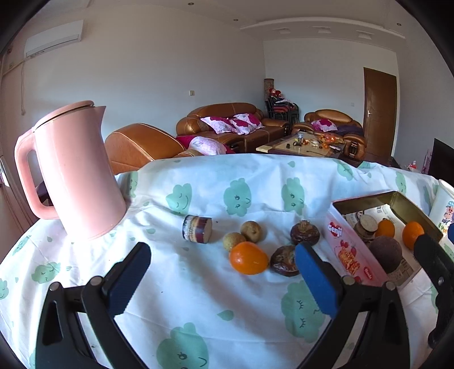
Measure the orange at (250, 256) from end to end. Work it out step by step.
Physical size ≈ 3.3 cm
Opposite edges: (237, 271), (259, 247)
Apparent size = √((259 − 237)² + (271 − 247)²) = 33 px
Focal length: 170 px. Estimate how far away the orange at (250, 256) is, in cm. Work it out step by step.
Distance = focal length × physical size / apparent size = 170 × 3.3 / 33 = 17.0 cm
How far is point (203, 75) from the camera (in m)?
2.490
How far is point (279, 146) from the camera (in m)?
1.676
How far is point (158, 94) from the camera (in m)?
2.059
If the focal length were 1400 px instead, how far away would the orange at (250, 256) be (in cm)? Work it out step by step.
Distance = focal length × physical size / apparent size = 1400 × 3.3 / 33 = 140.0 cm
